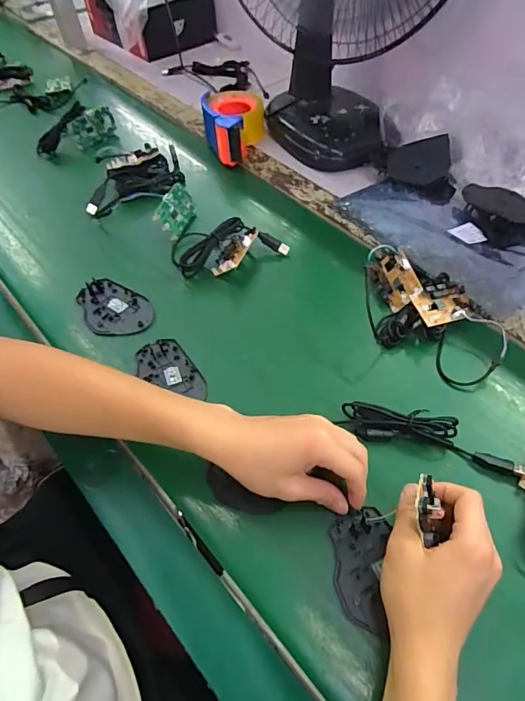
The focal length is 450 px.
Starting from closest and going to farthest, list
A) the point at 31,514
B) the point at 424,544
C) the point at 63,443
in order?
the point at 424,544
the point at 63,443
the point at 31,514

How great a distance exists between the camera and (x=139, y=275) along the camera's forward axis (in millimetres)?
616

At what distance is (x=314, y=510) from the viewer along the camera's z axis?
15.50 inches

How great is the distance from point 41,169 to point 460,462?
830 mm

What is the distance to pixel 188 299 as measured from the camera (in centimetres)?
58.6

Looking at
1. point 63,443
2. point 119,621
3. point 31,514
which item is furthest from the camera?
point 31,514

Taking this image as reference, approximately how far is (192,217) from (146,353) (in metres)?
0.26

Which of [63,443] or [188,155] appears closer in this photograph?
[63,443]

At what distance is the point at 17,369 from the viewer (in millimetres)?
393

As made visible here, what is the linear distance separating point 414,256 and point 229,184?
12.95 inches

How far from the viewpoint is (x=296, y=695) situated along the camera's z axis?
0.986 ft

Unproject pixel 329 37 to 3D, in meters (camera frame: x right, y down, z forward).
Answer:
(0.099, -0.443, 0.684)

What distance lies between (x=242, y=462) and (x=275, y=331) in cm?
21.5

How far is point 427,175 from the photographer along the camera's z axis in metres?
0.68

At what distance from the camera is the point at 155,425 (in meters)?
0.38

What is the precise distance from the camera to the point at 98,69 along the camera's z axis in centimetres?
106.6

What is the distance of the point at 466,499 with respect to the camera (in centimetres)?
32.5

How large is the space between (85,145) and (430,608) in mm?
885

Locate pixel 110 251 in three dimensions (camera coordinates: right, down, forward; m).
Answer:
(-0.215, -0.136, 0.665)

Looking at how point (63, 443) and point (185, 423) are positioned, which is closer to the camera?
point (185, 423)

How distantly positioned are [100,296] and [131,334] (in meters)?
0.08

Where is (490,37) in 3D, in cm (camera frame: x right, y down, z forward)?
(33.1, -44.6, 67.8)

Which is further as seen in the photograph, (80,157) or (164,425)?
(80,157)
